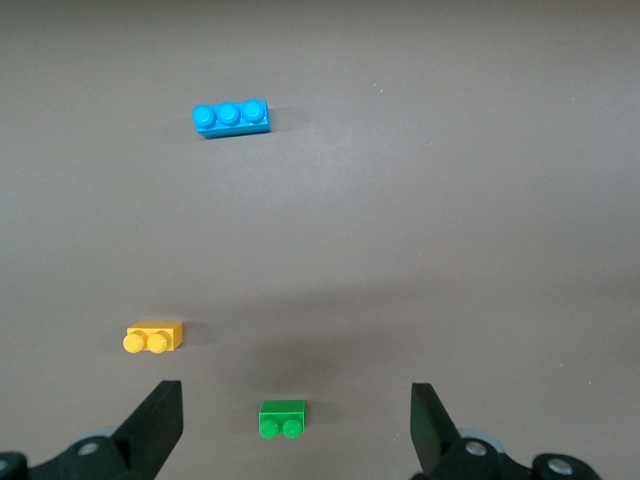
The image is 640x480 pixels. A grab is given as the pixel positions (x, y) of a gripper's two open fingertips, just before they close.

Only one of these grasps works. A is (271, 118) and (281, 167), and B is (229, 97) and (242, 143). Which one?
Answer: B

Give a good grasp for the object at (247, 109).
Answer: [[232, 100], [236, 139]]

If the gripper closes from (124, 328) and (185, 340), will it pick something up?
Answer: Yes

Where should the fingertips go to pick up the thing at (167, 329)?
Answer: [[147, 312], [164, 358]]

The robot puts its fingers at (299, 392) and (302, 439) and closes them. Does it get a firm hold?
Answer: Yes

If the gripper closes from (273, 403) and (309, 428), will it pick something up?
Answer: No

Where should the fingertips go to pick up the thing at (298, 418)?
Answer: [[254, 408], [309, 423]]

